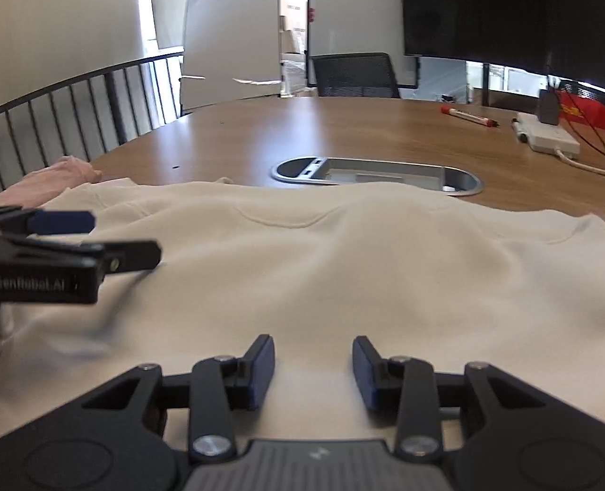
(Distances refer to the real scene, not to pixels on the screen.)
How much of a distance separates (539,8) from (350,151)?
1.39 meters

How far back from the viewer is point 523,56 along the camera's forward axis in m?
1.17

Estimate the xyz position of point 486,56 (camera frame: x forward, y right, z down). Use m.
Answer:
(1.244, 0.793, -0.853)

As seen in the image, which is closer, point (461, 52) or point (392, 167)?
point (392, 167)

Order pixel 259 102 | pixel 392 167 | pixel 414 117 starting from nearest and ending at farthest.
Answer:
pixel 392 167 < pixel 414 117 < pixel 259 102

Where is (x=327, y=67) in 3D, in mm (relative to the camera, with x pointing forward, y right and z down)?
(1333, 94, -740)

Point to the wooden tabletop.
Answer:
(362, 131)

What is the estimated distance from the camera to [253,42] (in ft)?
5.24

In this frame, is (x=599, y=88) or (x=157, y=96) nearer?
(x=599, y=88)

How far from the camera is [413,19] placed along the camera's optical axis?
1272 millimetres

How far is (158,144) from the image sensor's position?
72.1 cm

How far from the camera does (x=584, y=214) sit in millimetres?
323

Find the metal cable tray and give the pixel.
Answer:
(376,173)

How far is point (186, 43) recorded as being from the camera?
1.64m

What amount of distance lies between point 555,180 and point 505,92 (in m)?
1.38

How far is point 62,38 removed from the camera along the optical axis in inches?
40.40

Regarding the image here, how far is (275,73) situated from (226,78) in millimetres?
260

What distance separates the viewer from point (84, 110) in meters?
1.25

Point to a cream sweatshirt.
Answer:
(362, 263)

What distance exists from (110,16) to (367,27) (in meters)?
1.23
